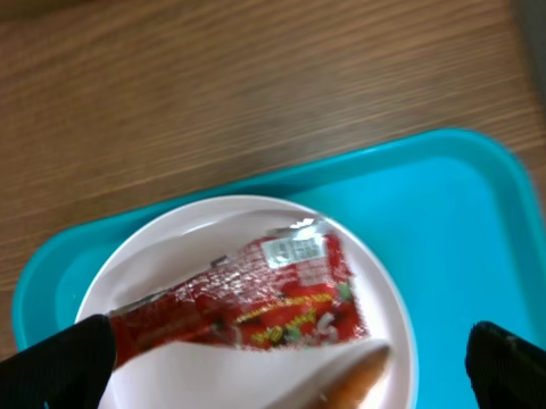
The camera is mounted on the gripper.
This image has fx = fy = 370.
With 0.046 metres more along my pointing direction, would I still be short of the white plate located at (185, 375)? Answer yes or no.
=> yes
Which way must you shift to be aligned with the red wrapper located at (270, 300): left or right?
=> left
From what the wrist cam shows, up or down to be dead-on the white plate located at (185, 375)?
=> down
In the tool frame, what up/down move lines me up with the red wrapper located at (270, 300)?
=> 0.056 metres down
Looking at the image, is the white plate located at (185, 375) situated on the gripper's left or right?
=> left
